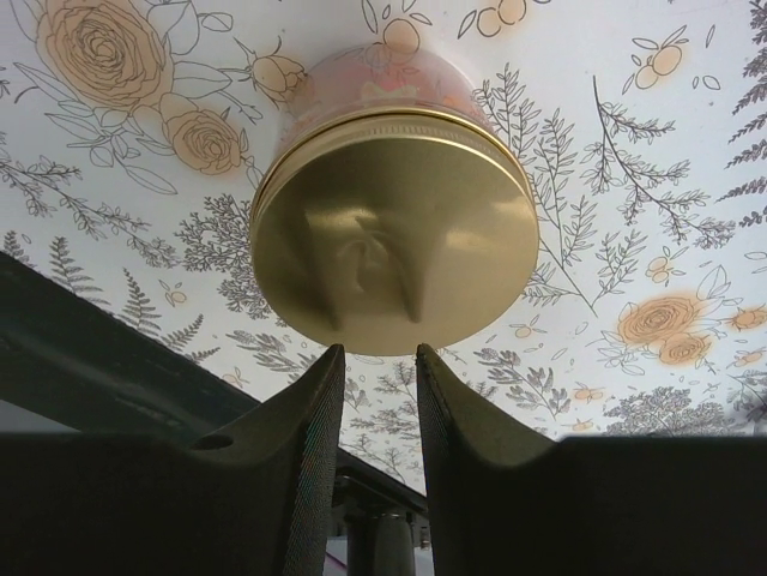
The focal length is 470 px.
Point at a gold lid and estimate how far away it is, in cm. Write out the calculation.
Position in the image: (396, 229)
Opposite edges: (253, 249), (534, 217)
Span in the image = sqrt((534 - 253)^2 + (249 - 217)^2) = 283 px
Actual span: about 7.4 cm
Depth = focal length * actual span / span in the image = 470 * 7.4 / 283 = 12.3 cm
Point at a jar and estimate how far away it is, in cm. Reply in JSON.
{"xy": [361, 78], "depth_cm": 13.4}
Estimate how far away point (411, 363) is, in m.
0.286
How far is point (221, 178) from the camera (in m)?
0.190
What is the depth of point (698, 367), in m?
0.304
